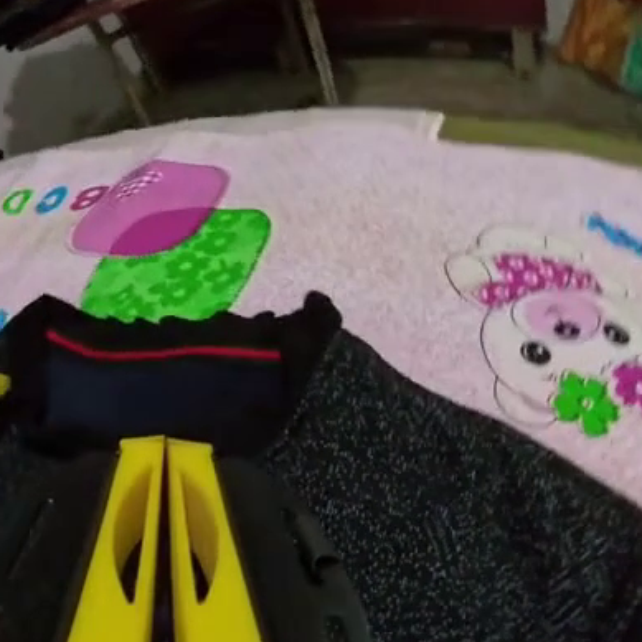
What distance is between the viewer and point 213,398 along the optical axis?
0.233 m

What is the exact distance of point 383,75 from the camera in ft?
7.258

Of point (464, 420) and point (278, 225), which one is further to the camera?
point (278, 225)

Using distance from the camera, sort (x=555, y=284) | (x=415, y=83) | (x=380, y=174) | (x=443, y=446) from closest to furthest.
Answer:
(x=443, y=446)
(x=555, y=284)
(x=380, y=174)
(x=415, y=83)

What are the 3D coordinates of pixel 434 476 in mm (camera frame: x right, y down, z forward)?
(51, 63, 197)

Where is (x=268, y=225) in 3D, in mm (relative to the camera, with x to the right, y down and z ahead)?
(-36, -71, 351)

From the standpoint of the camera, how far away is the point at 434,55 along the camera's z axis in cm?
234.2

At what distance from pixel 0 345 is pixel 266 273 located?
0.193 metres

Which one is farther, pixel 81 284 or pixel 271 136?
pixel 271 136

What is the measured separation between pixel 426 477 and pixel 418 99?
2.088 metres

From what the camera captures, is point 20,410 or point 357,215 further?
point 357,215

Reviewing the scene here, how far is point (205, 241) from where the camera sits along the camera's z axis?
1.149 ft

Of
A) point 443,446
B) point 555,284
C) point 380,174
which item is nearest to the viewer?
point 443,446

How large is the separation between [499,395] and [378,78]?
2.300 meters

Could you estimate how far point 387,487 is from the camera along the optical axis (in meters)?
0.194

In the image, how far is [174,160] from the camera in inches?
17.86

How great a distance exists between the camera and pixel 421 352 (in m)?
0.260

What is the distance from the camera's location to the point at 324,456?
0.667ft

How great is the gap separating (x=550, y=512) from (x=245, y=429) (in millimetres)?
143

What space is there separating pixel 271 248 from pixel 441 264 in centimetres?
11.4

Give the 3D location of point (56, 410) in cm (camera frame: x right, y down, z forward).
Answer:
(-15.4, 4.8, 24.2)

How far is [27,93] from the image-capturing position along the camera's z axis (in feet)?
6.268

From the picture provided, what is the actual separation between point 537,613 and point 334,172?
0.333 metres
